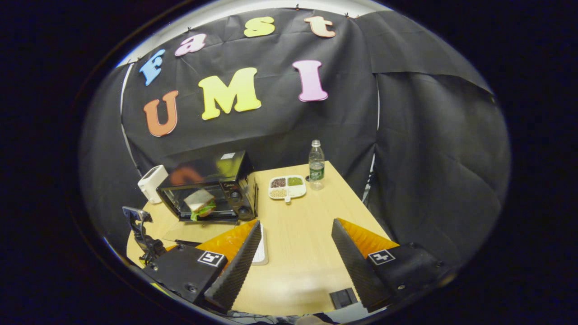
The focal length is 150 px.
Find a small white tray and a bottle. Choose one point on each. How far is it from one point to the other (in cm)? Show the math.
Small white tray: at (295, 191), depth ≈ 57.8 cm
Bottle: at (316, 154), depth ≈ 51.7 cm
Gap in the image plane ≈ 17.8 cm
Depth gap = 57.8 - 51.7 = 6.1 cm
Total distance = √(gap in the image plane² + depth gap²) = √(17.8² + 6.1²) = 18.8 cm
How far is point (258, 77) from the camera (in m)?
0.618
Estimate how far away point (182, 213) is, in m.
0.424
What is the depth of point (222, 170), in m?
0.427
